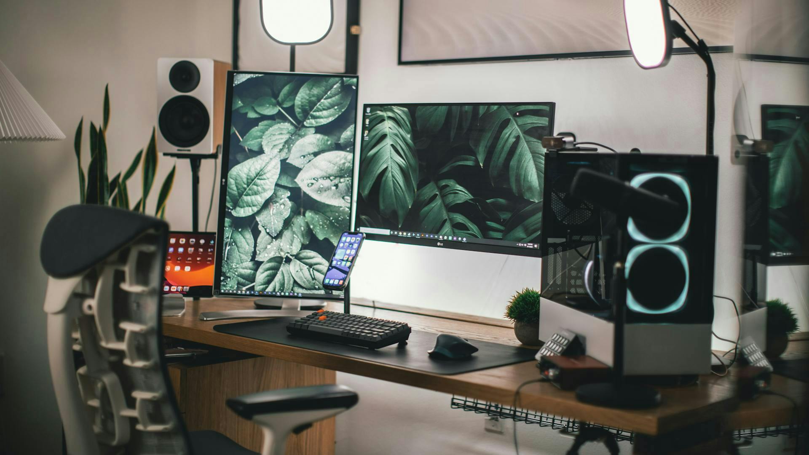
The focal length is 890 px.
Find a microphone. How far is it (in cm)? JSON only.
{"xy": [626, 198], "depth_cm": 162.1}
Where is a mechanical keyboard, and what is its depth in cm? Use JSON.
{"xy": [349, 329], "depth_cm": 203.3}
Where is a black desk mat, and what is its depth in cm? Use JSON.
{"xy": [391, 351], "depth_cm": 199.4}
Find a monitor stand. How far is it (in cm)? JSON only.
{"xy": [263, 313], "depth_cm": 235.3}
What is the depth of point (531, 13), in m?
2.44
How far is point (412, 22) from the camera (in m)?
2.67
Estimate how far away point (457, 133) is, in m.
2.25
